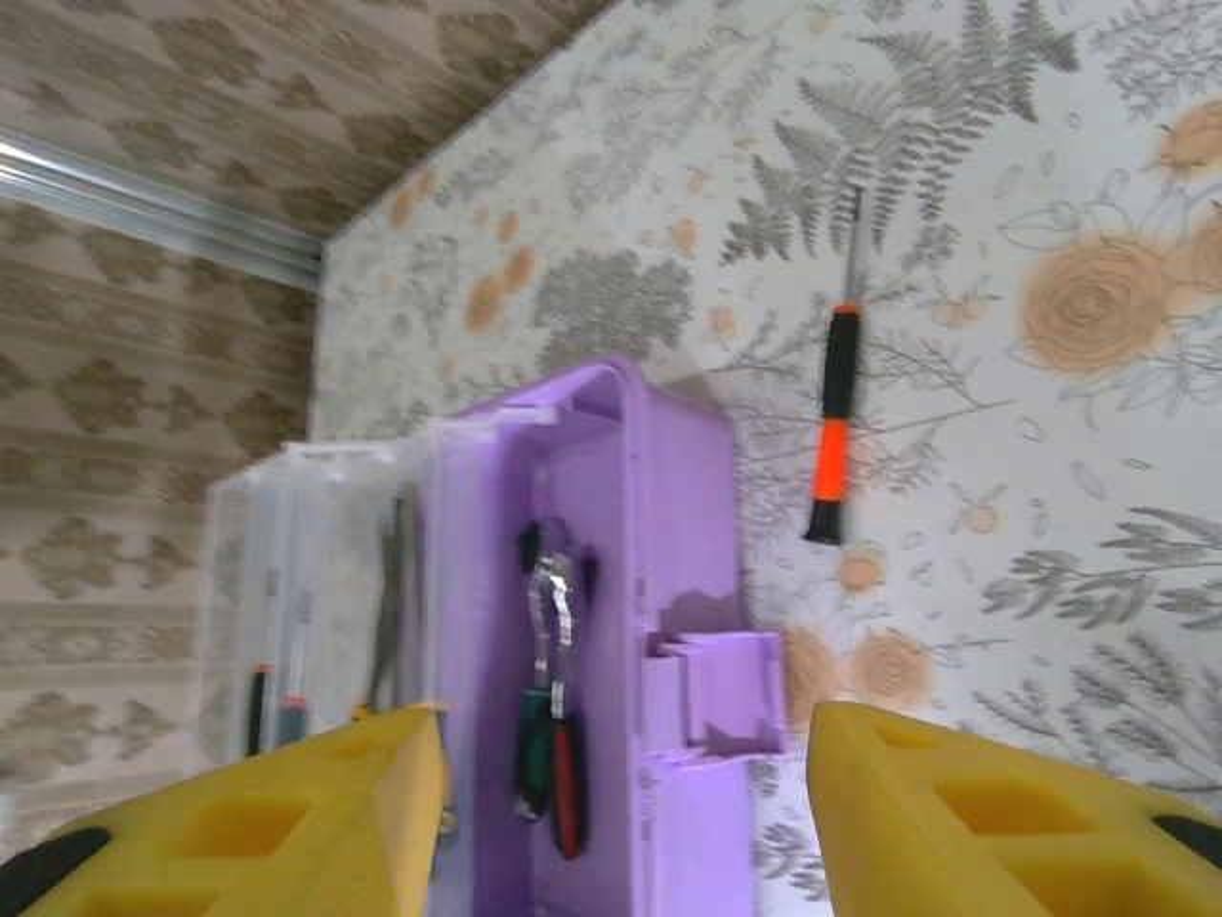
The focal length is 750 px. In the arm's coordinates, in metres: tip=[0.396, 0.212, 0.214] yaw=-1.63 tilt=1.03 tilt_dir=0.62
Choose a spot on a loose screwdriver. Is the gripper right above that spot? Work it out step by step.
Loose screwdriver: at (833, 430)
Spot straight below the gripper: (1096, 697)
Error right in the image ≈ -0.070 m
Error up in the image ≈ 0.100 m
Image right, in the arm's axes = (cos(yaw), sin(yaw)) = (cos(-1.63), sin(-1.63)) = (-0.059, -0.998)
Image up, in the arm's axes = (-sin(yaw), cos(yaw)) = (0.998, -0.059)
Move = error right · image right + error up · image up = -0.070 · (-0.059, -0.998) + 0.100 · (0.998, -0.059) = (0.104, 0.064) m
Goal = tip + move = (0.396, 0.212) + (0.104, 0.064) = (0.500, 0.276) m
Distance to move = √(0.104² + 0.064²) = 0.122 m
Lined up (within 0.02 m)? 0.122 ≥ 0.02, so no
